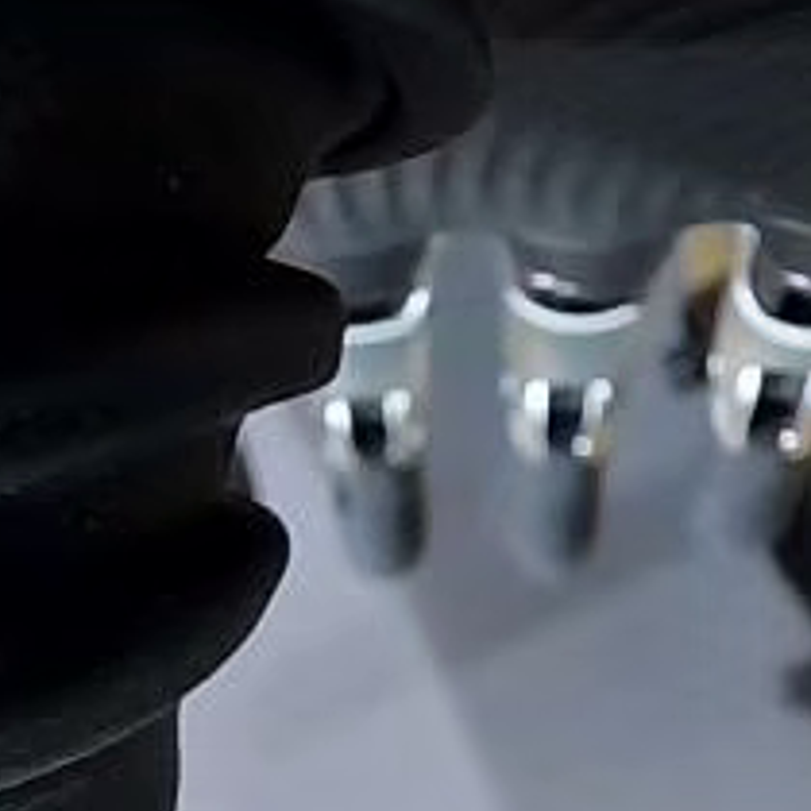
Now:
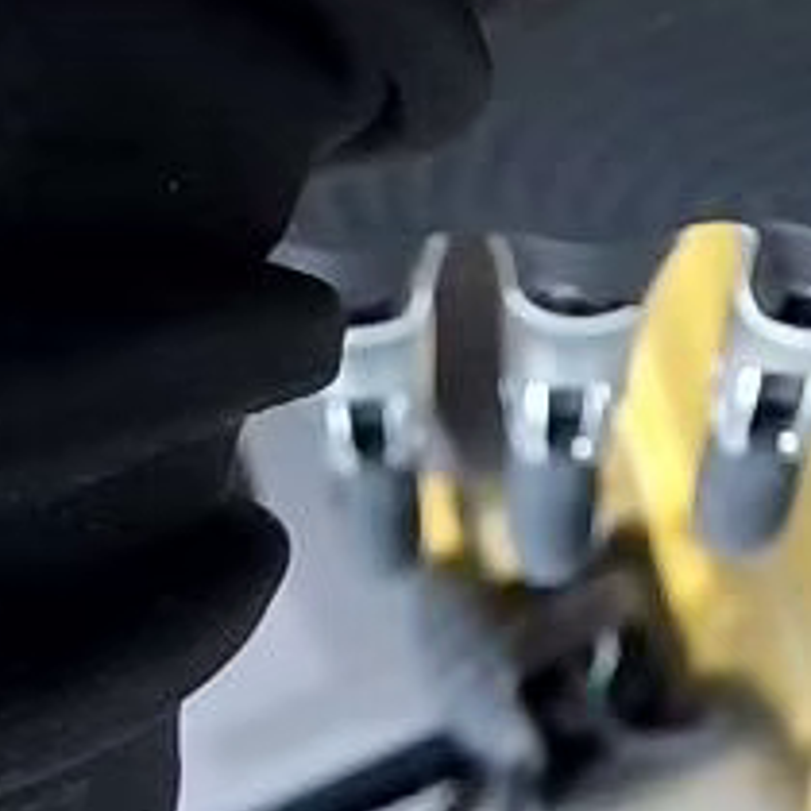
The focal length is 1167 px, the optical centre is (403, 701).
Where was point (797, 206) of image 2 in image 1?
on the gripper
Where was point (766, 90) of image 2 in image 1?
on the gripper
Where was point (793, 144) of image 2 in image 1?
on the gripper
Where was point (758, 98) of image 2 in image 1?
on the gripper
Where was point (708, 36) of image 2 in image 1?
on the gripper
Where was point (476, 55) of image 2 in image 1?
on the gripper
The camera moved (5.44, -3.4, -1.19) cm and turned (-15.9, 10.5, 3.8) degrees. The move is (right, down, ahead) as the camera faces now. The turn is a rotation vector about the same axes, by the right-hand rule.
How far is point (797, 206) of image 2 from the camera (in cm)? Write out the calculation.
In image 1: it moves with the camera, so can't triangulate
Estimated depth: about 10.7 cm
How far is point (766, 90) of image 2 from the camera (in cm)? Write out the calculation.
In image 1: it moves with the camera, so can't triangulate
Estimated depth: about 8.7 cm
